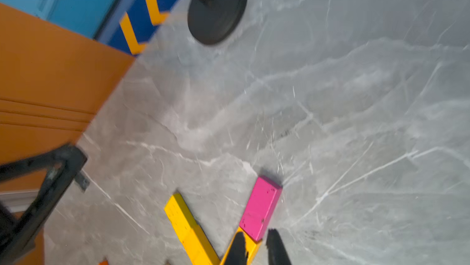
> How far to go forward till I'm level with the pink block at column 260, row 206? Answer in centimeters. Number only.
11.0
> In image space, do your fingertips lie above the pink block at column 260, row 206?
no
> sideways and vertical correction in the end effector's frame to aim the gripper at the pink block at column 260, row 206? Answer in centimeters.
right by 0.2 and down by 9.6
